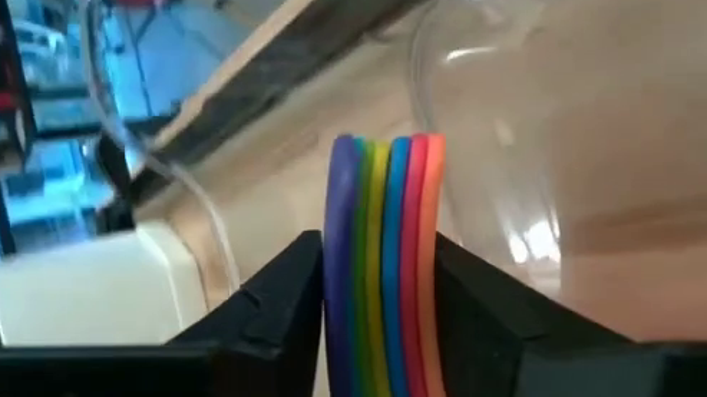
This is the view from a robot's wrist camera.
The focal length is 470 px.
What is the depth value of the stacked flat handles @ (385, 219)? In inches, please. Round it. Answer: 3 in from the camera.
